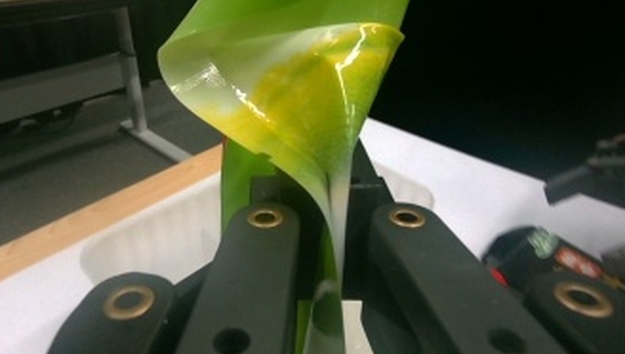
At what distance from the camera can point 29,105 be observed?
59.17 inches

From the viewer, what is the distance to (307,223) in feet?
0.295

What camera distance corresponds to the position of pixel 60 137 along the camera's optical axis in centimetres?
183.6

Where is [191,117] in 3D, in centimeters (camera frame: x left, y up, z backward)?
(63.4, 31.4, -211.9)

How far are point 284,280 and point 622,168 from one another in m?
0.397

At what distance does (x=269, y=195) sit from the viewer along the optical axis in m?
0.093

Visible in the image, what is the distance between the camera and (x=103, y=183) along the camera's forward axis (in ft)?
5.139

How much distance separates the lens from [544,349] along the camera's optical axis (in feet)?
0.168

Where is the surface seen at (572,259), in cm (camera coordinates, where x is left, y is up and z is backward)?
(-22.7, -7.2, -37.8)

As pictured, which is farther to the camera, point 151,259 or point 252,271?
point 151,259

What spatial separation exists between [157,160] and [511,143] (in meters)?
1.419

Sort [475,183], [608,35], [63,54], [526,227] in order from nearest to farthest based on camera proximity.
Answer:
[526,227], [475,183], [608,35], [63,54]

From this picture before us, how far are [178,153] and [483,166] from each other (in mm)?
1447

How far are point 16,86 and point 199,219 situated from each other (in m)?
1.544

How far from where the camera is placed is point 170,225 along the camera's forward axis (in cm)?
30.1

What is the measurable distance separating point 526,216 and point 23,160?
1.873 meters

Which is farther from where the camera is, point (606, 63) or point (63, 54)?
point (63, 54)

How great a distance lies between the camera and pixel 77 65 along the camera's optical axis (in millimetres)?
1603

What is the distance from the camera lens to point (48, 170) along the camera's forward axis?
1.607 meters

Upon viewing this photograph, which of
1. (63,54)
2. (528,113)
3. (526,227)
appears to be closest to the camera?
(526,227)

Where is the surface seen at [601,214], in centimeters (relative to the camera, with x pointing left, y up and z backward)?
(-32.7, -4.2, -49.1)

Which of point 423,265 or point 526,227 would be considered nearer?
point 423,265

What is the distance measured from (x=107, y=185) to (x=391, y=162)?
1.353 meters
